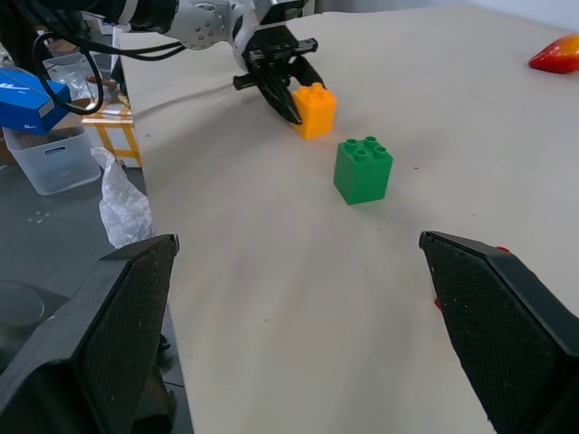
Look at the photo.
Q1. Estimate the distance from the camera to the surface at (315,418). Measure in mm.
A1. 160 mm

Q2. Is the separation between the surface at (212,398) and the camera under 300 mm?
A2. yes

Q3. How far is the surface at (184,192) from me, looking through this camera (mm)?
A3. 286 mm

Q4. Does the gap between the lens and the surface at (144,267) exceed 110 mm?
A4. no

